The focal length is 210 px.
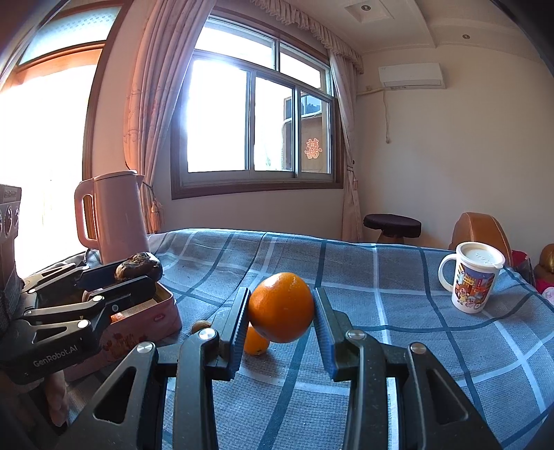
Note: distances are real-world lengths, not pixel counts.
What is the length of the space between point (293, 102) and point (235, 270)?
73.10 inches

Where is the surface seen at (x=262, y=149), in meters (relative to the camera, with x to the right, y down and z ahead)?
(-0.139, -0.720, 1.612)

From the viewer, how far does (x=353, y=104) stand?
199.8 centimetres

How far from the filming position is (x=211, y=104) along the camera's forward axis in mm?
1207

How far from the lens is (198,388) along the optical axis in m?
0.050

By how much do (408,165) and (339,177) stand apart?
817mm

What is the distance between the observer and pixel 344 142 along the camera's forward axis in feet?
6.911

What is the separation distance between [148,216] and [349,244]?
99.6cm

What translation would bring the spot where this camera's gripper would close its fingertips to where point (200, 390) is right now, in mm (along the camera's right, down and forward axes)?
(-25, 10, -80)

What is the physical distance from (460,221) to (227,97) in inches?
76.04

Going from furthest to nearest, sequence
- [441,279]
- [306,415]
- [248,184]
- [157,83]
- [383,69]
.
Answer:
[383,69]
[248,184]
[157,83]
[441,279]
[306,415]

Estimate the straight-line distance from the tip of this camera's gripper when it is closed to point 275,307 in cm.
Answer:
3.3

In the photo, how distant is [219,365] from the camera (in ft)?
0.213

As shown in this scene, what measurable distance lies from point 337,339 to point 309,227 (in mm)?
1968

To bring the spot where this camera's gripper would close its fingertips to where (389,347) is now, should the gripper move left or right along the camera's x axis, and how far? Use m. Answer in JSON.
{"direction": "right", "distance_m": 0.043}

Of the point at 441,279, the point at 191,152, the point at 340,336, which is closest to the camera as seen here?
the point at 340,336

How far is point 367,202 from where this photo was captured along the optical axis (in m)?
2.381

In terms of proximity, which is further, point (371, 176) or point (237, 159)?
point (371, 176)

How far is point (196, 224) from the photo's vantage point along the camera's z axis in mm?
1261

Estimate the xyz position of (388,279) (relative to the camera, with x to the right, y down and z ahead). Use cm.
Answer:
(19.5, 7.3, 34.1)

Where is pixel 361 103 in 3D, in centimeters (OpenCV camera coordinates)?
(102.0, -168.0, 211.2)

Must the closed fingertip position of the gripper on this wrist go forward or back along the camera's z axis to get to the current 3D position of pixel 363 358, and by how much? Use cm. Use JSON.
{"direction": "back", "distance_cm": 6.6}

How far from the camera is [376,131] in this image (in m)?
2.094

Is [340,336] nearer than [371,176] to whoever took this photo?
Yes

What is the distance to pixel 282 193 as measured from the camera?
1.713 meters

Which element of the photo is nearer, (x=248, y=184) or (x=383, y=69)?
(x=248, y=184)

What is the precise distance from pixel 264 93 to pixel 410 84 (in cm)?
166.7
